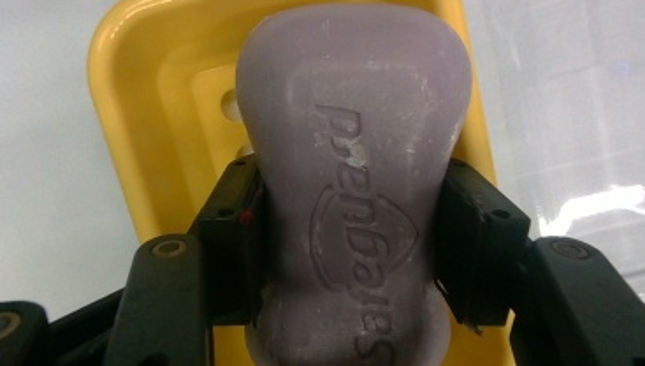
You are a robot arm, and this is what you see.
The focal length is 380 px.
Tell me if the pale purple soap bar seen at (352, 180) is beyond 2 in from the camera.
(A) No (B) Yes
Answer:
(B)
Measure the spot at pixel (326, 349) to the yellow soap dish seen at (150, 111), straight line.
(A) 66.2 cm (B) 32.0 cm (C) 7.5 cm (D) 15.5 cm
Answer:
(C)
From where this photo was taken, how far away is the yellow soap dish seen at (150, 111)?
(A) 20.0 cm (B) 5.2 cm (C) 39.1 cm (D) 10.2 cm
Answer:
(D)
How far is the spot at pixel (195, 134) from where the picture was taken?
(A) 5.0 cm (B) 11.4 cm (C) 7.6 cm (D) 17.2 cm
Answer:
(B)
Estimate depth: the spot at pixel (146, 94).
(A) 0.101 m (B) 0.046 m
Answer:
(A)
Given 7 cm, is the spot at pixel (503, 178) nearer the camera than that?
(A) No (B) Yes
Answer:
(A)
